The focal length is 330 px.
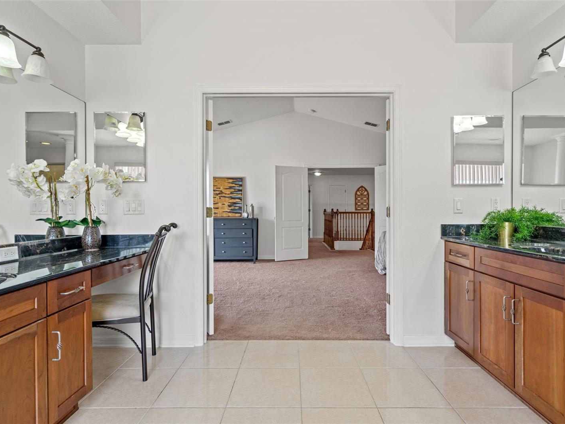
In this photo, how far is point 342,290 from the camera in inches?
177

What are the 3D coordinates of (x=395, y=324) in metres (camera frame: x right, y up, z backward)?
(0.93, -0.92, -2.63)

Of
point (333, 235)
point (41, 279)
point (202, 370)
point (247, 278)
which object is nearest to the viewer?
point (41, 279)

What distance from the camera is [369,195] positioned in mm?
11885

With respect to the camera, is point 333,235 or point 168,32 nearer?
point 168,32

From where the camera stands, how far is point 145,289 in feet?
8.16

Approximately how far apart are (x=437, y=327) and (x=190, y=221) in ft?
7.14

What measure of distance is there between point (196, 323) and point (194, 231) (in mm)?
743

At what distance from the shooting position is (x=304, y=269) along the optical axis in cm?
610

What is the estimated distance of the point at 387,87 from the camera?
8.53ft

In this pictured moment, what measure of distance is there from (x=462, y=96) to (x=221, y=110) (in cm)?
454

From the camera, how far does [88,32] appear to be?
2.52m

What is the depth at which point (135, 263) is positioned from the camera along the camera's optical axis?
7.71 ft

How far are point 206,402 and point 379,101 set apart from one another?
16.1 feet

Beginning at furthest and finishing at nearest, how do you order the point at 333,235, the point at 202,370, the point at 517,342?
the point at 333,235 → the point at 202,370 → the point at 517,342

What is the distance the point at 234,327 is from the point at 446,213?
6.96 ft

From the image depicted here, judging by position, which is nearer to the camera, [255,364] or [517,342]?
[517,342]

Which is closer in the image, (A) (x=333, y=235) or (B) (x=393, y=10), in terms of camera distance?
(B) (x=393, y=10)

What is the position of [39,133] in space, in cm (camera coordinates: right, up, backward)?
(-161, 52, -222)

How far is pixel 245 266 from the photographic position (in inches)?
250

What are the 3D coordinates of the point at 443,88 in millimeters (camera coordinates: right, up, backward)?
(1297, 995, -2586)

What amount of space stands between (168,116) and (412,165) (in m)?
2.01

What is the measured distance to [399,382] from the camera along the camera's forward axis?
2.05 metres
